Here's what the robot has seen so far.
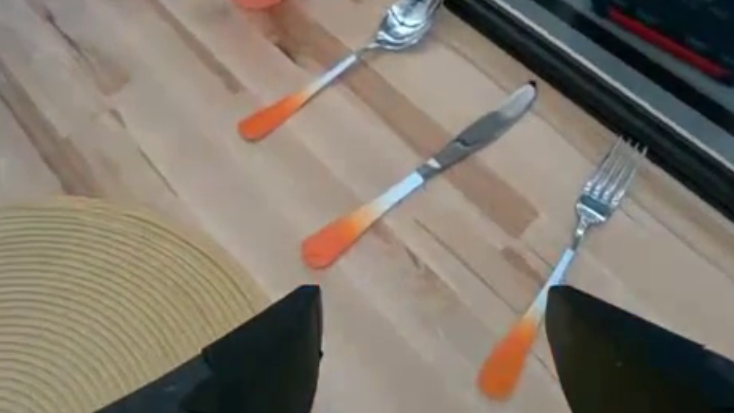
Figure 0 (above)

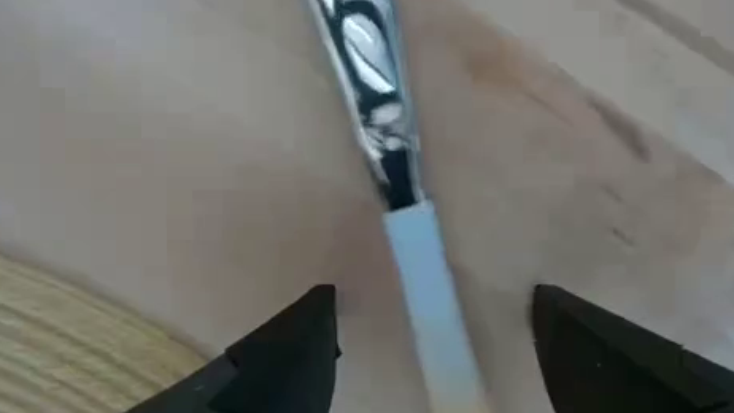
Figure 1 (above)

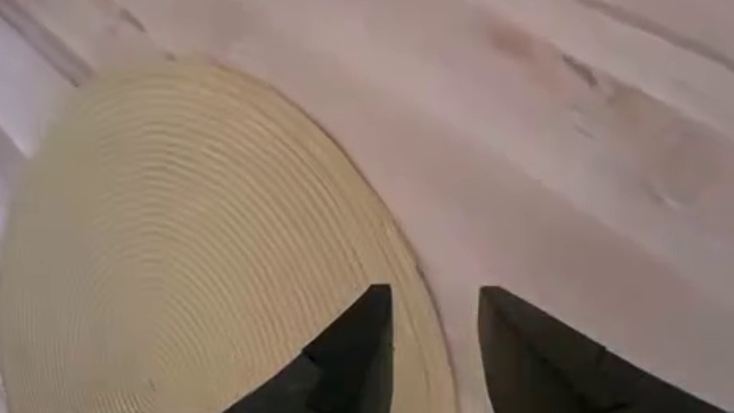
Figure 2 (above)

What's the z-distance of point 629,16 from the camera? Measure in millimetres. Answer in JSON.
{"estimate_mm": 172}
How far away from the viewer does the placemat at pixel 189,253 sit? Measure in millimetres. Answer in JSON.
{"estimate_mm": 288}
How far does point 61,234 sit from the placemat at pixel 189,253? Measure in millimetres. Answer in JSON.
{"estimate_mm": 124}
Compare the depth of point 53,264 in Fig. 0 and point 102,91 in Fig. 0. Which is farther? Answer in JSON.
{"estimate": "point 102,91 in Fig. 0"}
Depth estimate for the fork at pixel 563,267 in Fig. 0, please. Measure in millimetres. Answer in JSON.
{"estimate_mm": 341}
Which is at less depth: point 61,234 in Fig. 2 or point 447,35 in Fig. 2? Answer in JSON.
{"estimate": "point 447,35 in Fig. 2"}
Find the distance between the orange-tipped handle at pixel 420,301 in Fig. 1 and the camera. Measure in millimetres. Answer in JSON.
{"estimate_mm": 107}
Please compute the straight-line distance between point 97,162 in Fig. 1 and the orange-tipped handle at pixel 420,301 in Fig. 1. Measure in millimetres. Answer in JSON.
{"estimate_mm": 72}
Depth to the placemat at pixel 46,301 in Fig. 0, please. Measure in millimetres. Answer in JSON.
{"estimate_mm": 337}
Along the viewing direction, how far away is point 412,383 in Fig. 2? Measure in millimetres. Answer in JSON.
{"estimate_mm": 219}
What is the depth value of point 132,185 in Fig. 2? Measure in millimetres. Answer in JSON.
{"estimate_mm": 312}
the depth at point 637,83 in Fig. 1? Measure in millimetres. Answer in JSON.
{"estimate_mm": 98}
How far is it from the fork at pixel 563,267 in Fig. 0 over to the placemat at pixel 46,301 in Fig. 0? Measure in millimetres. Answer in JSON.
{"estimate_mm": 335}
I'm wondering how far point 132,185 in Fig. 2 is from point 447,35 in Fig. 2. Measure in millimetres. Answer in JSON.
{"estimate_mm": 206}
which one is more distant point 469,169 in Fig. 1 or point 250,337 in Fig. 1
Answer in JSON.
{"estimate": "point 469,169 in Fig. 1"}
